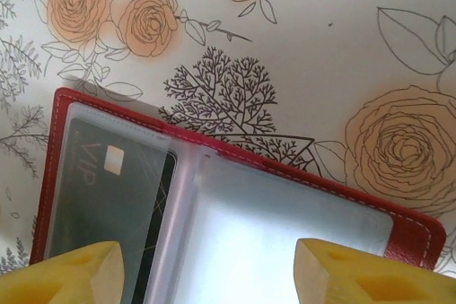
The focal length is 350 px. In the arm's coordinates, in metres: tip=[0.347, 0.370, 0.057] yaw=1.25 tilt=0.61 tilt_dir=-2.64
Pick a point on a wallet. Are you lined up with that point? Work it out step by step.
Wallet: pixel (206, 216)
Where the gripper would land, going straight down: (255, 216)
Error right in the picture: about -0.020 m
Error up in the picture: about -0.003 m
Picture right, in the arm's axes = (cos(yaw), sin(yaw)) = (cos(1.25), sin(1.25)) = (0.315, 0.949)
Picture up, in the arm's axes = (-sin(yaw), cos(yaw)) = (-0.949, 0.315)
Move = error right * picture right + error up * picture up = -0.020 * (0.315, 0.949) + (-0.003) * (-0.949, 0.315) = (-0.003, -0.020) m
New position = tip + move = (0.347, 0.370) + (-0.003, -0.020) = (0.344, 0.350) m
Distance to move = sqrt((-0.003)^2 + (-0.020)^2) = 0.02022 m
Lined up (within 0.02 m)? 0.02022 >= 0.02, so no
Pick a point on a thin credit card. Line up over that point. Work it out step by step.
Thin credit card: pixel (115, 177)
Where the gripper would land, going straight down: (255, 216)
Error right in the picture: about -0.057 m
Error up in the picture: about 0.012 m
Picture right, in the arm's axes = (cos(yaw), sin(yaw)) = (cos(1.25), sin(1.25)) = (0.315, 0.949)
Picture up, in the arm's axes = (-sin(yaw), cos(yaw)) = (-0.949, 0.315)
Move = error right * picture right + error up * picture up = -0.057 * (0.315, 0.949) + 0.012 * (-0.949, 0.315) = (-0.029, -0.050) m
New position = tip + move = (0.347, 0.370) + (-0.029, -0.050) = (0.318, 0.320) m
Distance to move = sqrt((-0.029)^2 + (-0.050)^2) = 0.058 m
Already lined up (within 0.02 m)? 0.058 >= 0.02, so no
